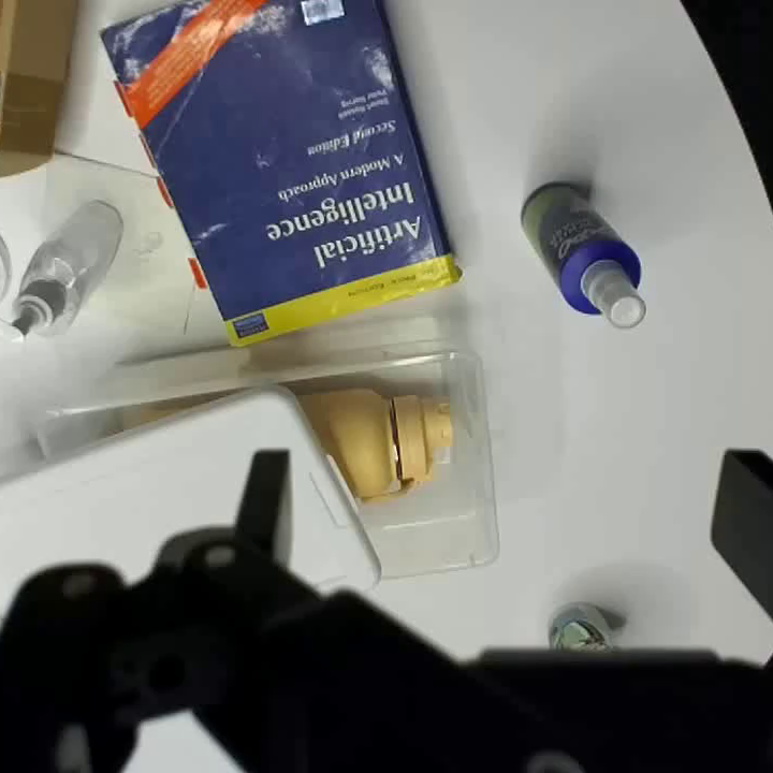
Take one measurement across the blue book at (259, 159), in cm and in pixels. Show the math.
True span ≈ 18.1 cm
Endpoints: (166, 187), (412, 115)
Apparent span = √((412 − 166)² + (187 − 115)²) = 256 px
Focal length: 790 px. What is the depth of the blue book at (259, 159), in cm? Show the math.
Depth = focal length × true span ÷ apparent span = 790 × 18.1 ÷ 256 = 55.9 cm
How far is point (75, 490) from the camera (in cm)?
59.6
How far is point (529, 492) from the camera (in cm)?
74.2
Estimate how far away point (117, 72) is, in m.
0.525
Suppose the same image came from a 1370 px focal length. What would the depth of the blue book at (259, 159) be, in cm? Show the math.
Depth = focal length × true span ÷ apparent span = 1370 × 18.1 ÷ 256 = 96.9 cm
